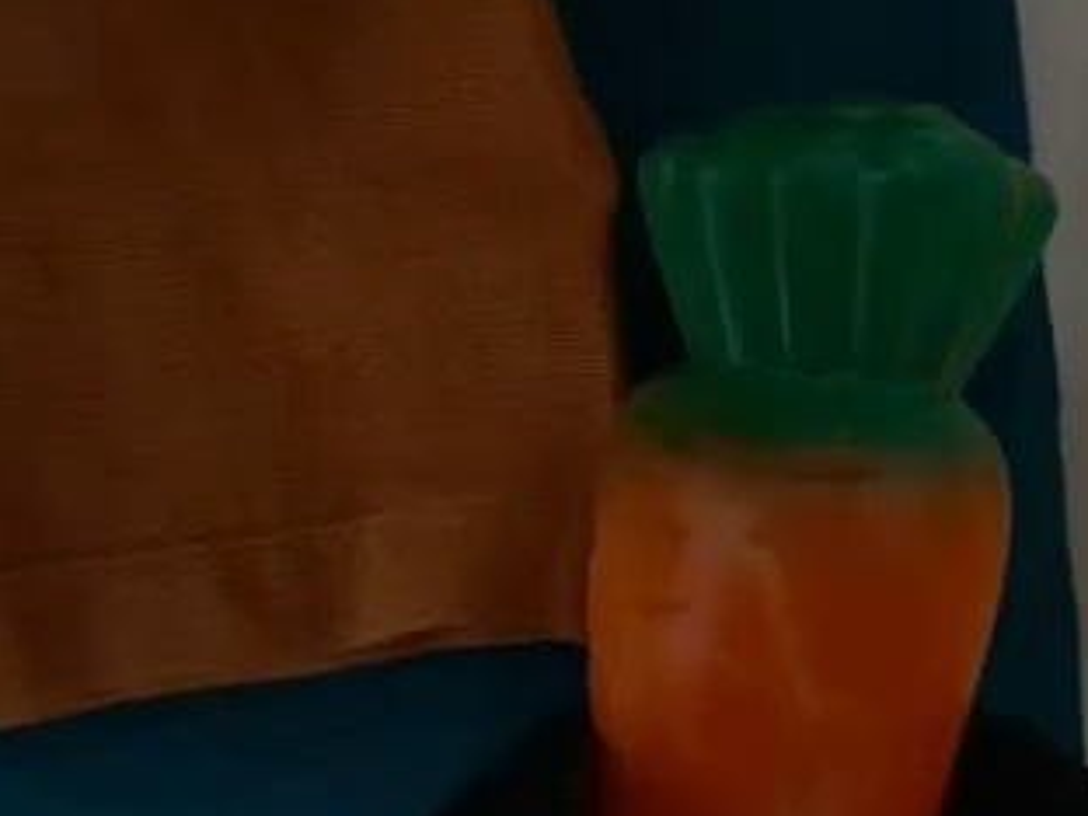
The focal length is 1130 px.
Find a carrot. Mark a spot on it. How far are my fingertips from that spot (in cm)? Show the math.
Where the fingertips would meet: pixel (775, 770), depth: about 11.0 cm
Carrot: pixel (789, 632), depth: about 8.5 cm
Forward = object depth - fingertip depth = 8.5 - 11.0 = -2.5 cm
Right of the fingertips: about -0.1 cm
Down from the fingertips: about -1.5 cm
Straight-line distance = sqrt(forward^2 + right^2 + down^2) = sqrt((-2.5)^2 + (-0.1)^2 + (-1.5)^2) = 2.9 cm
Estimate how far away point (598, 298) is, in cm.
10.9
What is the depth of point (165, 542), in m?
0.11
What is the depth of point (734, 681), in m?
0.09
